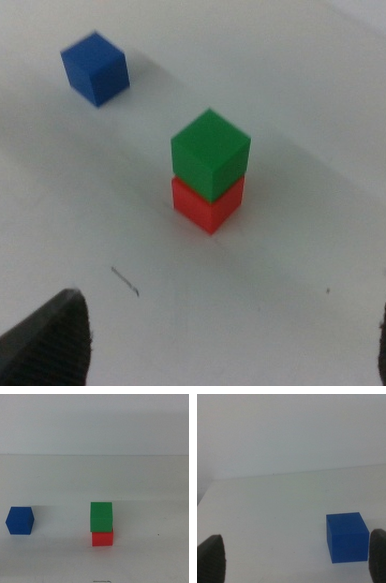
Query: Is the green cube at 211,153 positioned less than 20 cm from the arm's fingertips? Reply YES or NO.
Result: NO.
